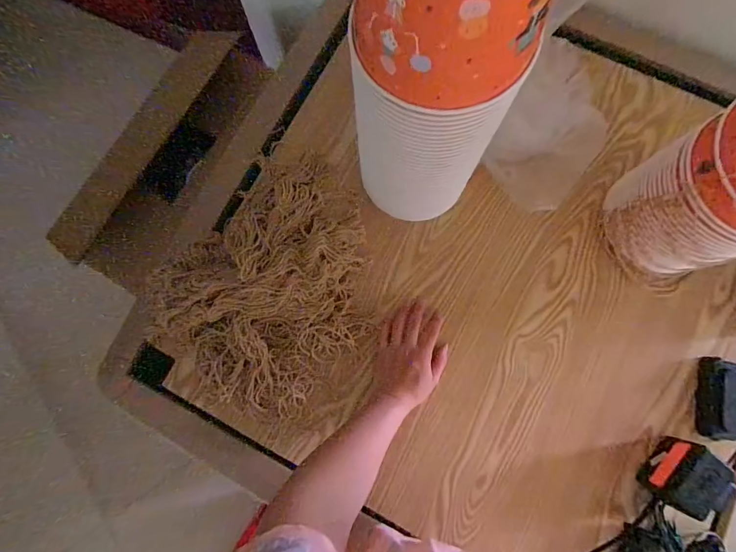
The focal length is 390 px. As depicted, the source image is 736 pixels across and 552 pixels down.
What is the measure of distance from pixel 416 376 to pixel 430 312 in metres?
0.09

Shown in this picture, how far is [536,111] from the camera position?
0.56 m

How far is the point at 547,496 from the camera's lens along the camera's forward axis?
0.53 m

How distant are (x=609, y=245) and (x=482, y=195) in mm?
199

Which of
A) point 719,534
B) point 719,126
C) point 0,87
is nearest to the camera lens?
point 0,87

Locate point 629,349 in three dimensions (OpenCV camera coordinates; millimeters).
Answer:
(375, 105, 554)

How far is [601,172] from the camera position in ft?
1.93

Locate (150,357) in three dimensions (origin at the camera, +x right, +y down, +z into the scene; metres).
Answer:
(-0.307, 0.116, 0.546)

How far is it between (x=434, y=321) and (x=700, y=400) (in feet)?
1.24

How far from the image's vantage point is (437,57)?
0.27 metres

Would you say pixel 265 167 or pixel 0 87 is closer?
pixel 0 87

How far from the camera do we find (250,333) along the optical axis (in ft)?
1.70

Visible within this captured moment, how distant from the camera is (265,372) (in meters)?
0.53

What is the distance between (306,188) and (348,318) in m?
0.21

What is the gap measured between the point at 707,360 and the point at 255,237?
0.65 meters

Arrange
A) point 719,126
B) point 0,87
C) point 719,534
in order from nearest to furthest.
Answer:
point 0,87
point 719,126
point 719,534

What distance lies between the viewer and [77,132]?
0.39m

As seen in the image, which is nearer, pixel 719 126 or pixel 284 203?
pixel 719 126

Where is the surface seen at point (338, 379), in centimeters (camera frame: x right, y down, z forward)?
(-4.1, 14.7, 54.7)

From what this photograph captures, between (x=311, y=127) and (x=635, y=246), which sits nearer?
(x=635, y=246)

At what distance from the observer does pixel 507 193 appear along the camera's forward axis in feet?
1.92

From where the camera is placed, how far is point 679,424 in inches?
20.81

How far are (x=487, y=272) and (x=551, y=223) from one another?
0.12m
